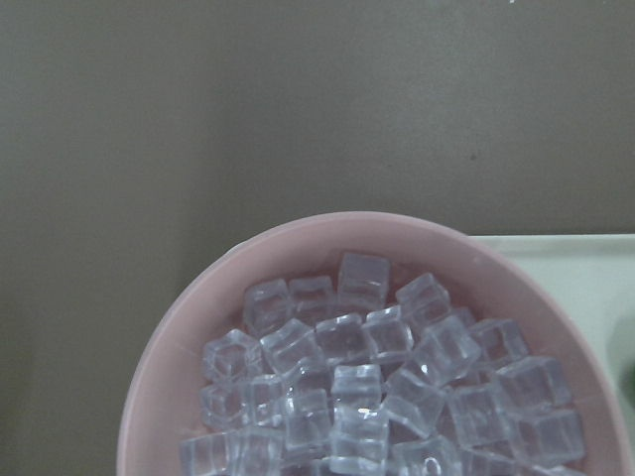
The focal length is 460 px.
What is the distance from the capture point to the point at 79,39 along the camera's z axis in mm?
361

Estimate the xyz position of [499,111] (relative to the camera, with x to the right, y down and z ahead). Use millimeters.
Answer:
(122, -85, 310)

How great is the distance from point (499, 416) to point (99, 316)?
0.26 m

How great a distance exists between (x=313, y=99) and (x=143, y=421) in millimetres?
231

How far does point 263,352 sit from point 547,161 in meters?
0.22

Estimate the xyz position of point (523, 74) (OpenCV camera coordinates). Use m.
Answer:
(0.140, -0.111, 0.314)

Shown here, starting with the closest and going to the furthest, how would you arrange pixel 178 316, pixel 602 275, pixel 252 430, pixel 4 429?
pixel 178 316 → pixel 252 430 → pixel 602 275 → pixel 4 429

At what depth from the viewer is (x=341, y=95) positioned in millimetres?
326

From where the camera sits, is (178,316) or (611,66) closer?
(178,316)

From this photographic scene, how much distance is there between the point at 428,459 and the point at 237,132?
23.9cm

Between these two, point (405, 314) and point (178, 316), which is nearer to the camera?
point (178, 316)

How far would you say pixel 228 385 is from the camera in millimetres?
236

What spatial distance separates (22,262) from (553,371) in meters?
0.34

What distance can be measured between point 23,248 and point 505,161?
342mm

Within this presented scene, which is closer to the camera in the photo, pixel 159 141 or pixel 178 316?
pixel 178 316

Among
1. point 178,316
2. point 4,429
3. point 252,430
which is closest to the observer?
point 178,316

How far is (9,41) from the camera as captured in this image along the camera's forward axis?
0.37 meters

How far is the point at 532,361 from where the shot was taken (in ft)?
0.68

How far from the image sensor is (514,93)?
0.31 meters

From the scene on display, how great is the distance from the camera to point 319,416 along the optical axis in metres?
0.22

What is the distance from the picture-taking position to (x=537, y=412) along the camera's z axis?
0.20 metres

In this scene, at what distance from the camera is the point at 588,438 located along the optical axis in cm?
18.7

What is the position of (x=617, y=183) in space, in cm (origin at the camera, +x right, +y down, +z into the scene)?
(19.0, -3.3, 29.1)
